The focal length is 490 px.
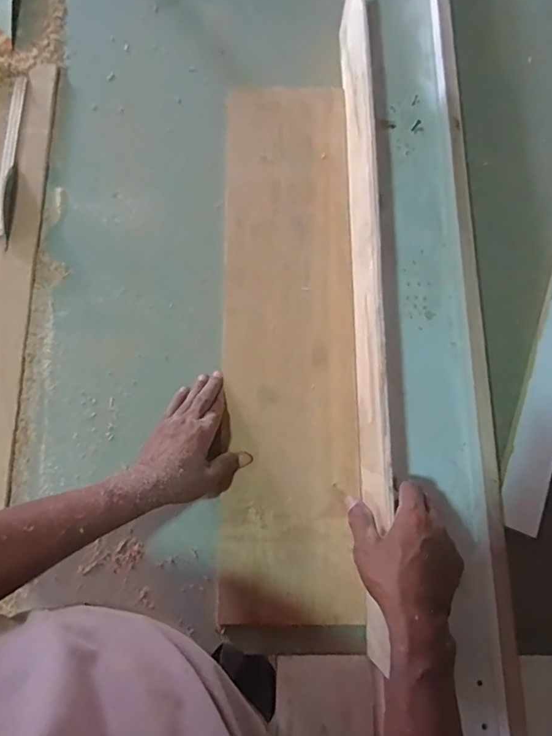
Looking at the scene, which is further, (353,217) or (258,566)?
(353,217)

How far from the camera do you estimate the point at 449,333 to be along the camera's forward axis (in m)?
0.644

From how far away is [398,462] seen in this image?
595 millimetres

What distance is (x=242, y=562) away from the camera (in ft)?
1.823

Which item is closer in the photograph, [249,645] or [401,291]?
[249,645]

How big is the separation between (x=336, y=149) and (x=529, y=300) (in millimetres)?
347

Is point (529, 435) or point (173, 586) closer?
point (173, 586)

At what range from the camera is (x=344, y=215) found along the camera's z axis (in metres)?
0.704

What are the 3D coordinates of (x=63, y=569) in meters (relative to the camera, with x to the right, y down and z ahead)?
(-0.248, 0.235, 0.550)

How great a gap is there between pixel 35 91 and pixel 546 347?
795 millimetres

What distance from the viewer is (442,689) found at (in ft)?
1.211

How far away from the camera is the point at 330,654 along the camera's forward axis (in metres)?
0.539

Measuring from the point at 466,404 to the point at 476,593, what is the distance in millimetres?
219

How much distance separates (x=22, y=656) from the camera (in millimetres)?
300

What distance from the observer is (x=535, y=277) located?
72.1 centimetres

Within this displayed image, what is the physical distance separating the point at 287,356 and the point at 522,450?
12.28 inches

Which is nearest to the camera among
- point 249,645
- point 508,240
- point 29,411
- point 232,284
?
point 249,645

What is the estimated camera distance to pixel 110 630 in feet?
1.129

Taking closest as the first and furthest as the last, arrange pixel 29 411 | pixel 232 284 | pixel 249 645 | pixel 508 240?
pixel 249 645 → pixel 29 411 → pixel 232 284 → pixel 508 240

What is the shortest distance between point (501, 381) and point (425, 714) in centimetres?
44.4

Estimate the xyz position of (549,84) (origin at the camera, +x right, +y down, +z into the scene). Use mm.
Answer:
(431, -443, 828)

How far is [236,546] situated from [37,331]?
1.220 feet

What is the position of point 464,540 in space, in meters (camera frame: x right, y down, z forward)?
(0.219, 0.201, 0.568)
